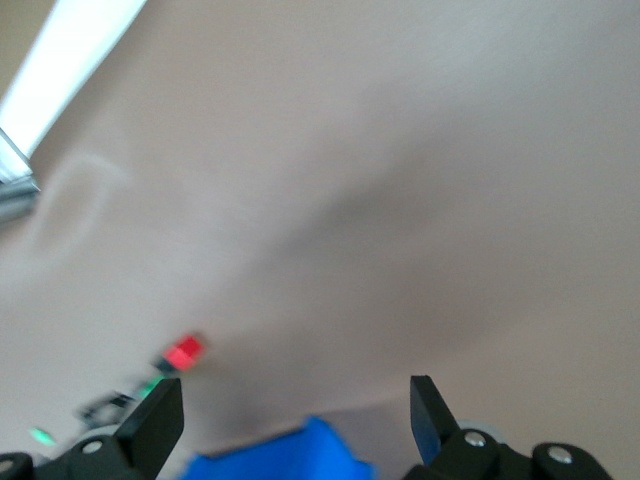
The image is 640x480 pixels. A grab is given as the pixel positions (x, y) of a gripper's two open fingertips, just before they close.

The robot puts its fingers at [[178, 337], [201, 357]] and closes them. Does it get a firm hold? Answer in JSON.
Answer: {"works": true}

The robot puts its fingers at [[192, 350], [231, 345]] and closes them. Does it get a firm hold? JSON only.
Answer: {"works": false, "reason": "finger_hits_object"}

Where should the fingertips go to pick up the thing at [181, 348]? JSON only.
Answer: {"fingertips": [[166, 335], [204, 366]]}

